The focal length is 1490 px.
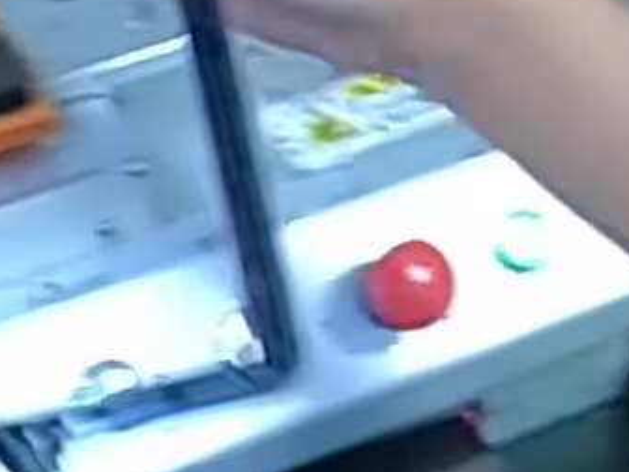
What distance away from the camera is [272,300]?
1.020ft

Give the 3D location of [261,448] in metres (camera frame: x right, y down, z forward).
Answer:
(-0.017, 0.067, 0.469)

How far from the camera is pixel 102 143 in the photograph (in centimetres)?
46.7

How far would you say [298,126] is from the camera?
20.60 inches

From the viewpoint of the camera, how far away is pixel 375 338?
0.482 metres

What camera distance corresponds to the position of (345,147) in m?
0.511

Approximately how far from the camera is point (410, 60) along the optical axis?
14.59 inches

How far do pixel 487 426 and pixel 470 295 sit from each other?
0.222 feet

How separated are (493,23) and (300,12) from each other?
48 millimetres

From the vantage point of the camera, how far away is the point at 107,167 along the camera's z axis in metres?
0.465

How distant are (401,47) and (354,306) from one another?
0.436 feet

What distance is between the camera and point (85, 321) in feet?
1.495

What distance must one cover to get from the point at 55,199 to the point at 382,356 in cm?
11.6

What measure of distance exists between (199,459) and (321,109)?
0.452 feet

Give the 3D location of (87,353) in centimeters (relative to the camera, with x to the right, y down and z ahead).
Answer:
(-6.9, 3.6, 45.1)

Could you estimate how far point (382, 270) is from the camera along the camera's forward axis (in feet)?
1.576

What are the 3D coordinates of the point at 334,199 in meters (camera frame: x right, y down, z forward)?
(0.006, -0.012, 0.502)
